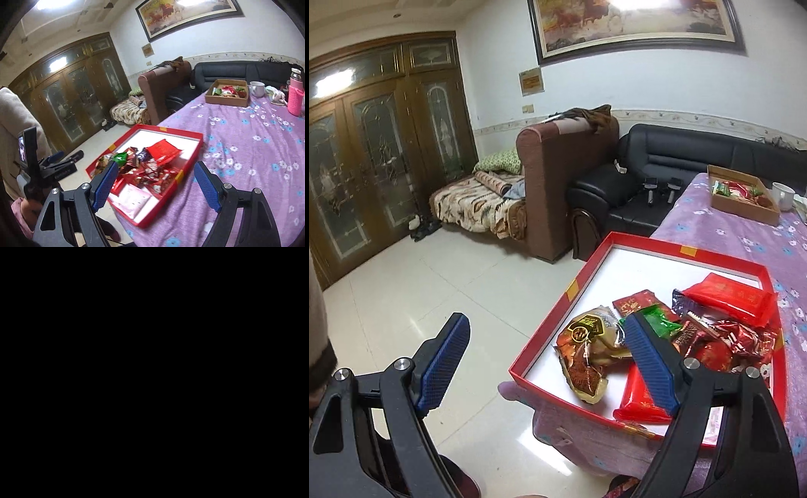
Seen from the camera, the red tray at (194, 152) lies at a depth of 25.3 centimetres.
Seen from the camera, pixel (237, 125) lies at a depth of 31.0 centimetres.
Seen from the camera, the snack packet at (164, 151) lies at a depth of 25.8 centimetres.
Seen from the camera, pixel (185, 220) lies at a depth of 15.3 centimetres.
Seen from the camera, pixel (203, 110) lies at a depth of 44.4 centimetres.
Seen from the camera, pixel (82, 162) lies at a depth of 185.4 centimetres.
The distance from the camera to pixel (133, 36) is 208.0 centimetres.
